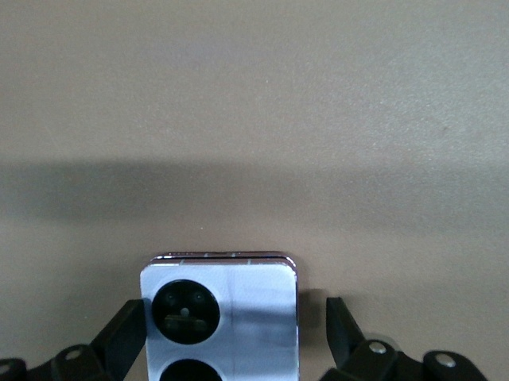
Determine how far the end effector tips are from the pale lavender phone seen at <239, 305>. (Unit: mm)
About 27 millimeters.
